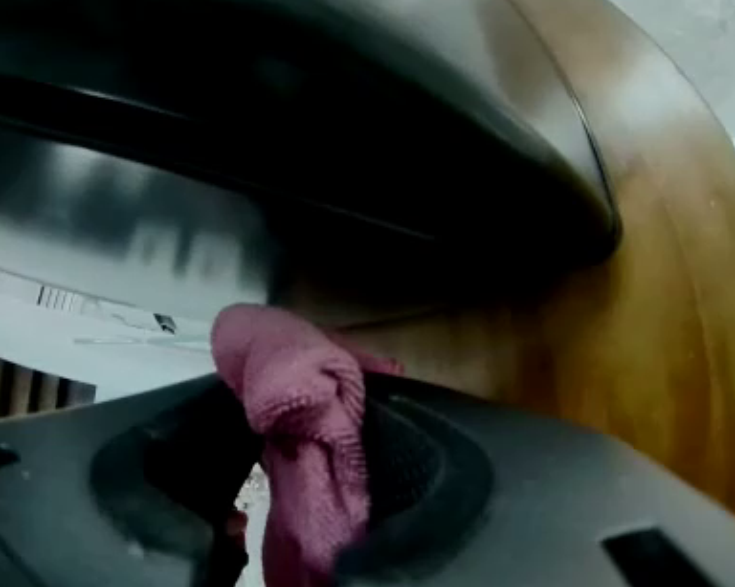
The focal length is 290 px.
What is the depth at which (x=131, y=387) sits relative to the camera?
76.2cm

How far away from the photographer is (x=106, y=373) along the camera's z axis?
2.370 feet

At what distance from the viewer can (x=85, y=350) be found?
743 millimetres

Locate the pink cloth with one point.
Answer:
(293, 404)

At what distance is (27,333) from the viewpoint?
611mm

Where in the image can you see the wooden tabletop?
(699,303)
